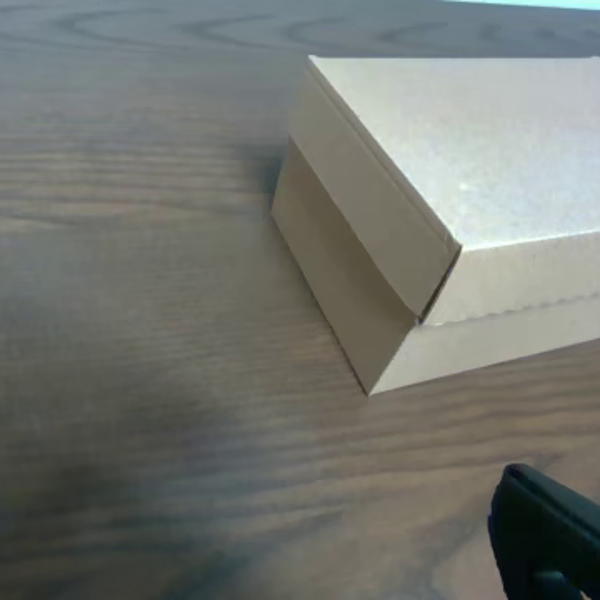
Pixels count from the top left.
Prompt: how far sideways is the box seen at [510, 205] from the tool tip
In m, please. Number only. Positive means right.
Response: 0.102

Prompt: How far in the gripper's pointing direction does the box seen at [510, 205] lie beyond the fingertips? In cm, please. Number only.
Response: 12.5

